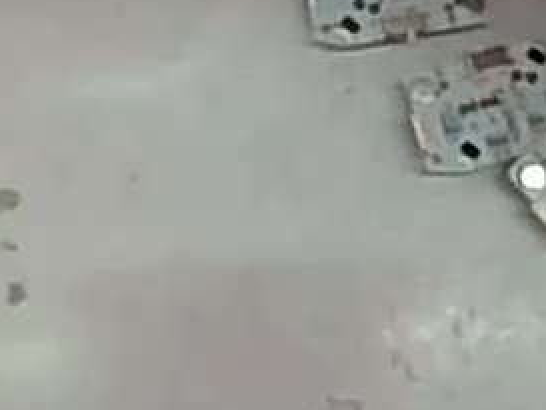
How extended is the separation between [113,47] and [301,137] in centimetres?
3.4

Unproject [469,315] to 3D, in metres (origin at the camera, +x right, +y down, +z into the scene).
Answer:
(0.031, 0.018, 0.254)

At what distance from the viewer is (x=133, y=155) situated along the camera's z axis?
9.96 inches

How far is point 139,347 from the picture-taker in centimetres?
25.0

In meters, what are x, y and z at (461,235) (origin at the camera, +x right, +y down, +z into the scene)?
(0.030, 0.005, 0.254)

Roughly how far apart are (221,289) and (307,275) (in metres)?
0.014

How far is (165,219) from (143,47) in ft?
0.094

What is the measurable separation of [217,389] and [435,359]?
3.5 centimetres

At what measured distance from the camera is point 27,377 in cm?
24.8

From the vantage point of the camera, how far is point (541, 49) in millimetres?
256

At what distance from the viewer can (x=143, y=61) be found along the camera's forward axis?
255 mm

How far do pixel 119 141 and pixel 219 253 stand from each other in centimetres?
2.5

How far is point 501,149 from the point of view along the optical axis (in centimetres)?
25.3

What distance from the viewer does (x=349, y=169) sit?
253 mm

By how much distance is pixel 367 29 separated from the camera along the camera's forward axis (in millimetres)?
253

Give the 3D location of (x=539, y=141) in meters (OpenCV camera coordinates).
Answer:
(0.042, -0.010, 0.253)

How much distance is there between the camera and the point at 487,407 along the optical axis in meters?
0.253

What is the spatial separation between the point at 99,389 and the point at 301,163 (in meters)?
0.049
